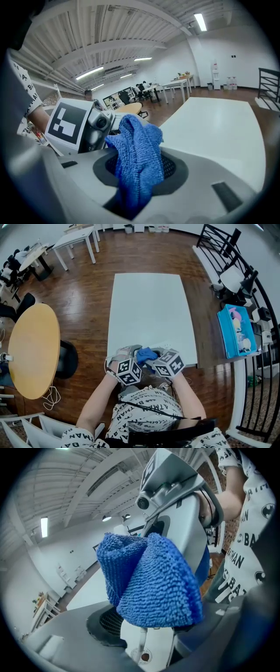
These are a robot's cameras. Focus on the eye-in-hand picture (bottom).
<question>For this image, determine the depth of point [136, 607]. Tell me briefly.</question>
<answer>Roughly 44 millimeters.</answer>
<question>Work out how far point [82, 544] is from the camera's viewpoint. Tell me briefly.</question>
<answer>Somewhere near 2580 millimeters.</answer>
<question>Tell me the distance from the camera to point [104, 528]. Tell me briefly.</question>
<answer>3775 millimeters from the camera.</answer>
<question>In this picture, how far from the camera is point [181, 547]? Tell me briefly.</question>
<answer>I'd say 48 millimeters.</answer>
